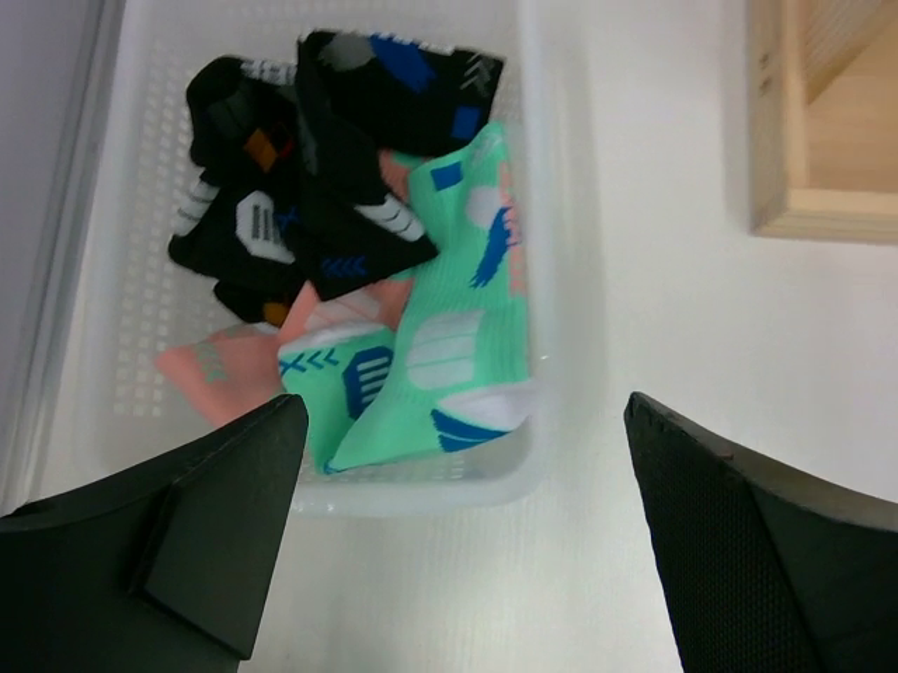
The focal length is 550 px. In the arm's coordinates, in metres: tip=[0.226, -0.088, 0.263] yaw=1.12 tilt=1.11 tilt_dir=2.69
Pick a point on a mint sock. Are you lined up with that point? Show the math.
Mint sock: at (456, 391)
Going straight down, the gripper lands at: (465, 438)
Error right in the image: about -0.004 m
Error up in the image: about 0.022 m
Image right, in the arm's axes = (cos(yaw), sin(yaw)) = (cos(1.12), sin(1.12)) = (0.436, 0.900)
Image up, in the arm's axes = (-sin(yaw), cos(yaw)) = (-0.900, 0.436)
Move = error right * image right + error up * image up = -0.004 * (0.436, 0.900) + 0.022 * (-0.900, 0.436) = (-0.022, 0.006) m
New position = tip + move = (0.226, -0.088) + (-0.022, 0.006) = (0.204, -0.082) m
Length of the move = sqrt((-0.022)^2 + 0.006^2) = 0.023 m
Lined up (within 0.02 m)? 0.023 >= 0.02, so no
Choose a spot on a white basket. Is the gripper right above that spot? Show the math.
White basket: at (117, 414)
Going straight down, the gripper lands at: (465, 438)
Error right in the image: about -0.201 m
Error up in the image: about 0.014 m
Image right, in the arm's axes = (cos(yaw), sin(yaw)) = (cos(1.12), sin(1.12)) = (0.436, 0.900)
Image up, in the arm's axes = (-sin(yaw), cos(yaw)) = (-0.900, 0.436)
Move = error right * image right + error up * image up = -0.201 * (0.436, 0.900) + 0.014 * (-0.900, 0.436) = (-0.100, -0.175) m
New position = tip + move = (0.226, -0.088) + (-0.100, -0.175) = (0.126, -0.263) m
Length of the move = sqrt((-0.100)^2 + (-0.175)^2) = 0.202 m
Lined up (within 0.02 m)? 0.202 >= 0.02, so no
